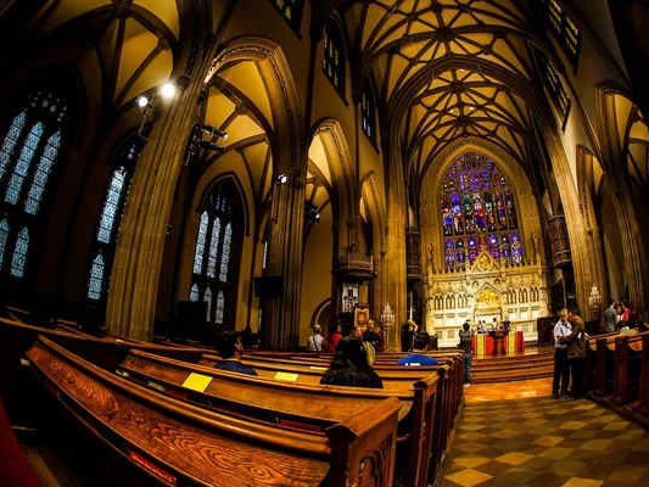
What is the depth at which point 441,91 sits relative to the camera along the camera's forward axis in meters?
21.1

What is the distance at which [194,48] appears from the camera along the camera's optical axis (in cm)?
731

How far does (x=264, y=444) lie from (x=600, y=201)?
1936cm

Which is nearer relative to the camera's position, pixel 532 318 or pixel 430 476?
pixel 430 476

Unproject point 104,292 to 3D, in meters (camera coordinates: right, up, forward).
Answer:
(-7.80, -1.74, 12.61)

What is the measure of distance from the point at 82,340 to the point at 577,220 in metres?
16.7

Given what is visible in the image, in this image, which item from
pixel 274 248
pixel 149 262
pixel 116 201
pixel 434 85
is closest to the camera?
pixel 149 262

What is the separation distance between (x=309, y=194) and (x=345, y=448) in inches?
795

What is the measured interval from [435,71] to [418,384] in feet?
67.7

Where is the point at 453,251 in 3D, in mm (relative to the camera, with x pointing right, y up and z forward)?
(9045, -552, 24905)

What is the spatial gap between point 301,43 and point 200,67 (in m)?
5.42

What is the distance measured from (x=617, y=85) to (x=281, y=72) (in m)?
9.04

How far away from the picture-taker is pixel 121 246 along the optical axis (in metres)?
6.05

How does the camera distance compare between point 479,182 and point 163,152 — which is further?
point 479,182

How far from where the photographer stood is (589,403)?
4.68 meters

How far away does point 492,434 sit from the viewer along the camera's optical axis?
139 inches

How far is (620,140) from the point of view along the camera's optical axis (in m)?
11.2

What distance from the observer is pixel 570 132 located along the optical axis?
47.1 feet

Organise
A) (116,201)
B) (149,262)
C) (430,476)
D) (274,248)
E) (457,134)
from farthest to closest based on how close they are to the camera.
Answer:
1. (457,134)
2. (116,201)
3. (274,248)
4. (149,262)
5. (430,476)

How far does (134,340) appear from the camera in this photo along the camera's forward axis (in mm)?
5240

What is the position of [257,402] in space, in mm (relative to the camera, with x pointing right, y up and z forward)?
(-364, -866, 1939)

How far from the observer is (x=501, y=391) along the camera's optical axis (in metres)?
6.70

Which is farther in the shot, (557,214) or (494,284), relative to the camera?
(494,284)
